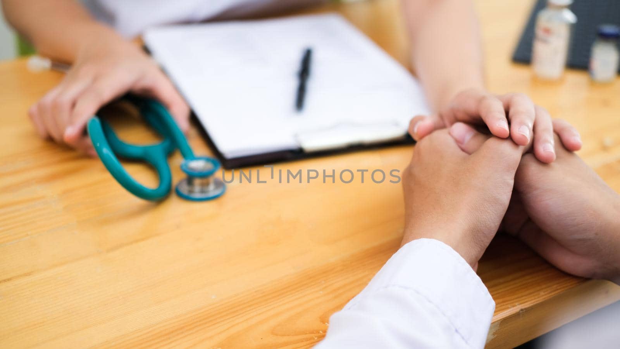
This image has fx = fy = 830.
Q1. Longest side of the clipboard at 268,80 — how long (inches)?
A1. 14.7

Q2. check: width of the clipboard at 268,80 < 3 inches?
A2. no

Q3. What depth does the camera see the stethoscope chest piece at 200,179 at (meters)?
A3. 0.915

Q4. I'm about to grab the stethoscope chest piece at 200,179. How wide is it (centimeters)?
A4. 4.9

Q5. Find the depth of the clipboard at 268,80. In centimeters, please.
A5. 110.4

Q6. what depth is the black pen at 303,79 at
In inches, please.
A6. 43.1

